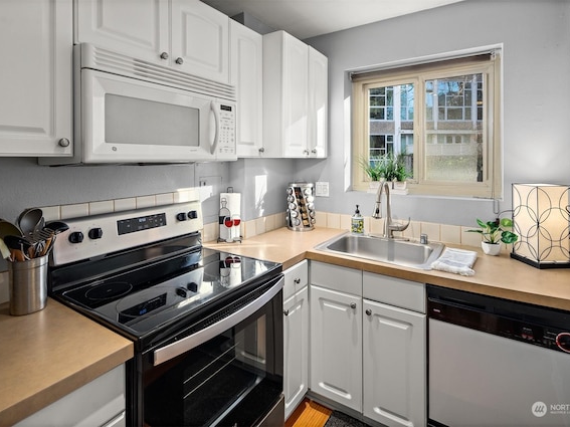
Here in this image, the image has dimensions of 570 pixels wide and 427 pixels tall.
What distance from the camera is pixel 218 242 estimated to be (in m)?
2.16

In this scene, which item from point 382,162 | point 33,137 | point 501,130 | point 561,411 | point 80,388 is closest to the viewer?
point 80,388

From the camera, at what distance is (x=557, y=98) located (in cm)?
181

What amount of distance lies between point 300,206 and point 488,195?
1207 millimetres

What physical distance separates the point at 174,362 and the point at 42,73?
0.99 metres

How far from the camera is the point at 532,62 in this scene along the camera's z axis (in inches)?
73.5

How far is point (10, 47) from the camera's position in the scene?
3.34ft

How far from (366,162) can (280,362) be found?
159cm

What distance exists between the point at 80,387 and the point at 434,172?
2259 millimetres

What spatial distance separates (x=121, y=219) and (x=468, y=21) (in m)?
2.20

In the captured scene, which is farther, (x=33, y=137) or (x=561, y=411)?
(x=561, y=411)

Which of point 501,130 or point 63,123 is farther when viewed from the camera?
point 501,130

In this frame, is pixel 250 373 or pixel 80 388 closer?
pixel 80 388

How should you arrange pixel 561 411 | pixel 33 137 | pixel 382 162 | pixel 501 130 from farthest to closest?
1. pixel 382 162
2. pixel 501 130
3. pixel 561 411
4. pixel 33 137

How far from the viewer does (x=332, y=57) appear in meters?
2.57

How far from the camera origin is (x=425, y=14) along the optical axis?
2.19 meters

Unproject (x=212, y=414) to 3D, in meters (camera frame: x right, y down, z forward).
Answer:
(-0.27, 0.74, 1.29)

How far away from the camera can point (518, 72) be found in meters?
1.91

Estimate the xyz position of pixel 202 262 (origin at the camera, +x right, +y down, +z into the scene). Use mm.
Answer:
(-412, 246, 1752)

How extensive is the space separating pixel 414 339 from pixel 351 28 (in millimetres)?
2063

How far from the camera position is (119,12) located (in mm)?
1276

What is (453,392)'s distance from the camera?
1574 millimetres

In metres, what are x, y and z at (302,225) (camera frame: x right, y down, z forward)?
(0.12, 0.09, 2.52)
